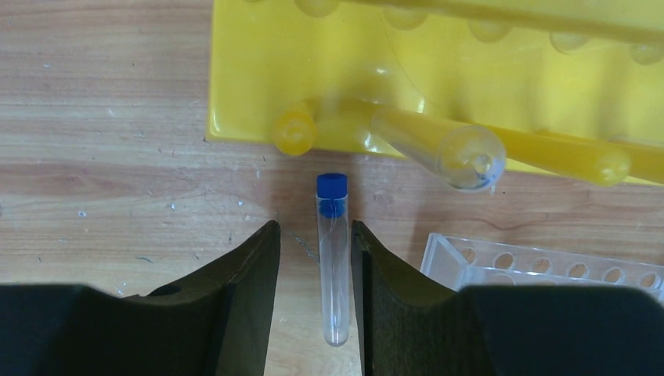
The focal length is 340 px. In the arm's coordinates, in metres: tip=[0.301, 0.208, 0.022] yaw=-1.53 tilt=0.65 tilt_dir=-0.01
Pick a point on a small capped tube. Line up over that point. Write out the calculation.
Small capped tube: pixel (333, 267)
Going straight down, the gripper lands at: (315, 228)
Gap right in the image: about 0.008 m
Gap up in the image: about -0.020 m
Image right, in the arm's axes = (cos(yaw), sin(yaw)) = (cos(-1.53), sin(-1.53)) = (0.041, -0.999)
Image up, in the arm's axes = (-sin(yaw), cos(yaw)) = (0.999, 0.041)
Move = gap right * image right + gap up * image up = 0.008 * (0.041, -0.999) + (-0.020) * (0.999, 0.041) = (-0.020, -0.009) m
Target = tip + move = (0.301, 0.208) + (-0.020, -0.009) = (0.281, 0.199) m
Length of the move = sqrt((-0.020)^2 + (-0.009)^2) = 0.022 m
Lined up already (within 0.02 m)? 0.022 >= 0.02, so no
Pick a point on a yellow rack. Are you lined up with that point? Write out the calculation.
Yellow rack: pixel (258, 70)
Going straight down, the gripper lands at: (315, 228)
Gap right in the image: about -0.020 m
Gap up in the image: about 0.066 m
Image right, in the arm's axes = (cos(yaw), sin(yaw)) = (cos(-1.53), sin(-1.53)) = (0.041, -0.999)
Image up, in the arm's axes = (-sin(yaw), cos(yaw)) = (0.999, 0.041)
Move = gap right * image right + gap up * image up = -0.020 * (0.041, -0.999) + 0.066 * (0.999, 0.041) = (0.065, 0.023) m
Target = tip + move = (0.301, 0.208) + (0.065, 0.023) = (0.366, 0.231) m
Length of the move = sqrt(0.065^2 + 0.023^2) = 0.069 m
Lined up (within 0.02 m)? 0.069 >= 0.02, so no
